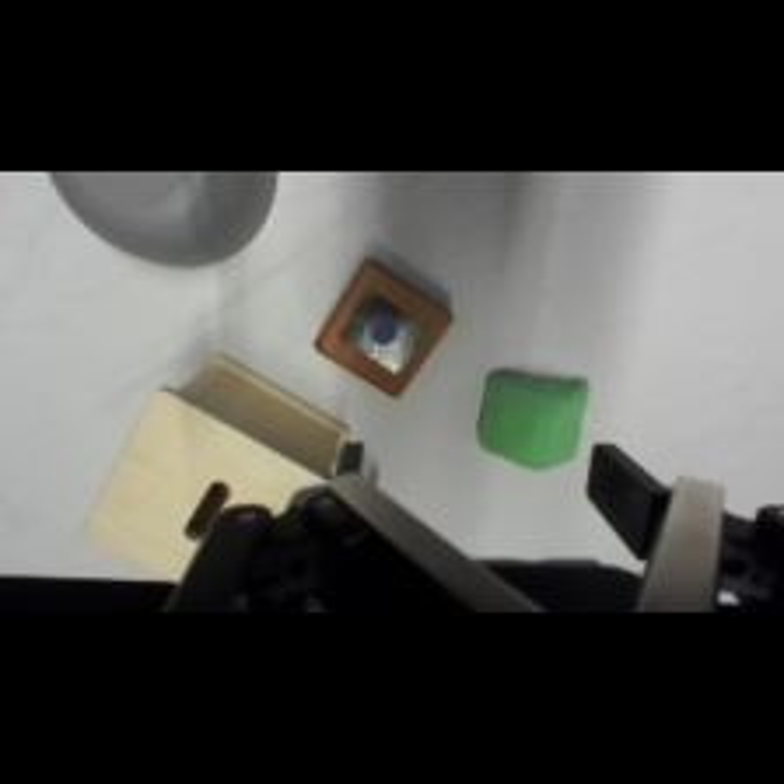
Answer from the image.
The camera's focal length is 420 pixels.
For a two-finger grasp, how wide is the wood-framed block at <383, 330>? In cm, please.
8.9 centimetres

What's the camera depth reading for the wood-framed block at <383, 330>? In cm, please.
36.0 centimetres

